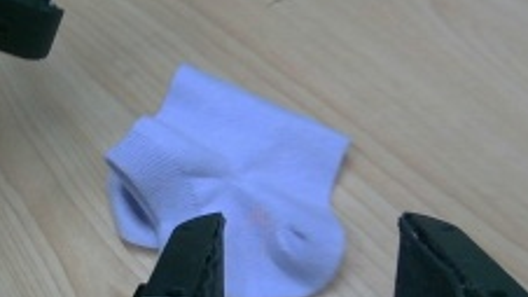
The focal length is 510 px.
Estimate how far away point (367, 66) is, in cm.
26.1
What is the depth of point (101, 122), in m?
0.251
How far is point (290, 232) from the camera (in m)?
0.188
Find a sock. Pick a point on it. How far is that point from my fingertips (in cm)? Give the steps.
Where the fingertips would meet: at (308, 251), depth ~ 11.2 cm
Sock: at (225, 155), depth ~ 20.5 cm
Ahead = object depth - fingertip depth = 20.5 - 11.2 = 9.3 cm
Right of the fingertips ~ -2.6 cm
Down from the fingertips ~ -3.3 cm
Straight-line distance = sqrt(ahead**2 + right**2 + down**2) = sqrt(9.3**2 + (-2.6)**2 + (-3.3)**2) = 10.2 cm
